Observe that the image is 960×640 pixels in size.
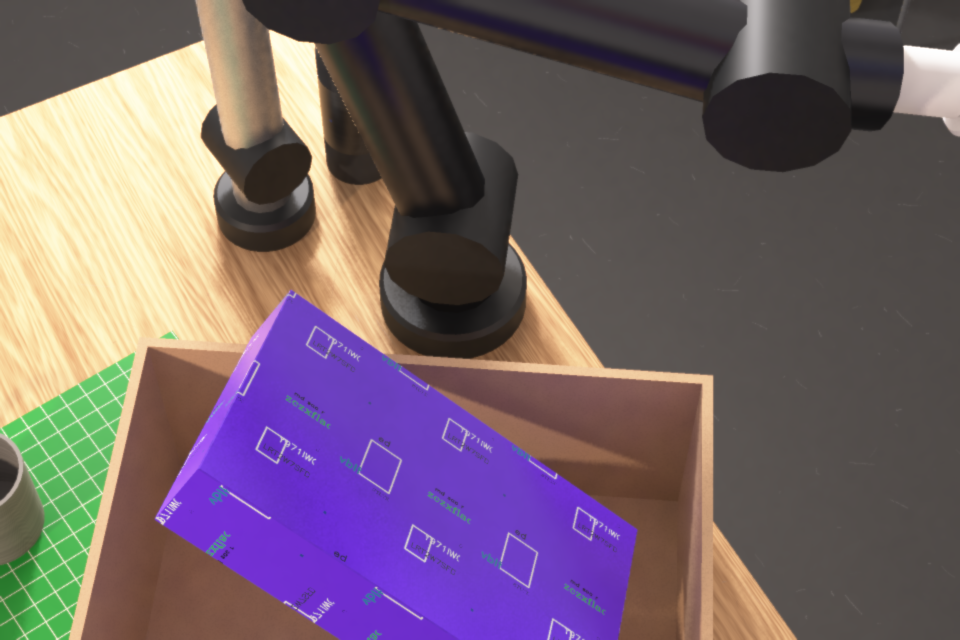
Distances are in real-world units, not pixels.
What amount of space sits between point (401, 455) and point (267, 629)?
9.71 inches

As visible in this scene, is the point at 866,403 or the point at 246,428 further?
the point at 866,403

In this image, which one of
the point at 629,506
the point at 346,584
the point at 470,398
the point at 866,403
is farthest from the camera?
the point at 866,403

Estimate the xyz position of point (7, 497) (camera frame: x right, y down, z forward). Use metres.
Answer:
(-0.339, 0.128, 1.220)

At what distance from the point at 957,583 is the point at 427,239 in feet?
3.905

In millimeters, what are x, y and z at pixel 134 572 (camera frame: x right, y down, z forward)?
(-242, 177, 1188)

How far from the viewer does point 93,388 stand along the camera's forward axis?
4.475 ft

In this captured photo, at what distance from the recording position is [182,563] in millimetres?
1272

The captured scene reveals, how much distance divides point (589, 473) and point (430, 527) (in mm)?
263

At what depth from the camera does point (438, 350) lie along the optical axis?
1367 mm

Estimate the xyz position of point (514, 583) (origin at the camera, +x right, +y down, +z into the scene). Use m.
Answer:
(0.021, 0.164, 1.056)

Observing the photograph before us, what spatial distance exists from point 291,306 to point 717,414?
1.310 meters

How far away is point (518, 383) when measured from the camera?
1.185m

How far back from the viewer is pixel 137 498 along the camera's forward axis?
1.183 meters

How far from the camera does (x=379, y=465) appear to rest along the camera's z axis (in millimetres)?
1051

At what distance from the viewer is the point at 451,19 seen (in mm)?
1078

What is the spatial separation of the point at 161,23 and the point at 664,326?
976 millimetres

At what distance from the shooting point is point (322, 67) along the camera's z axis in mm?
1380

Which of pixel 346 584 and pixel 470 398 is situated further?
pixel 470 398

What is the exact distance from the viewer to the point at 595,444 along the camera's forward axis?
49.00 inches

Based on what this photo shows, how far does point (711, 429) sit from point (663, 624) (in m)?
0.181

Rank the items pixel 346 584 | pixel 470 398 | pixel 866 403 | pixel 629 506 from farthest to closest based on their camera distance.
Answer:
pixel 866 403 → pixel 629 506 → pixel 470 398 → pixel 346 584

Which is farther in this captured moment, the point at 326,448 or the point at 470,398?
the point at 470,398
